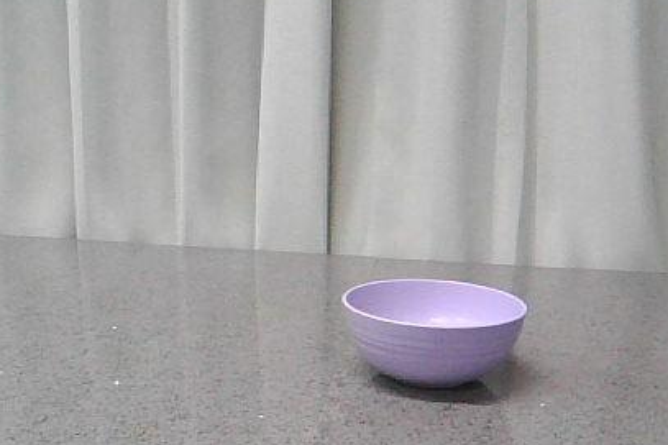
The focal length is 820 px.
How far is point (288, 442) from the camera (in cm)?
48.9
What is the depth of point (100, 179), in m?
1.031
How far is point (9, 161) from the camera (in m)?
1.038
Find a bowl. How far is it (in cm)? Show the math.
Position in the image: (434, 330)
Edge pixels: (353, 333), (519, 333)
Size in the image = 519 - 353 = 166 px
Actual size ≈ 11.4 cm
Distance from the camera = focal length * actual size / size in the image = 820 * 11.4 / 166 = 56.3 cm
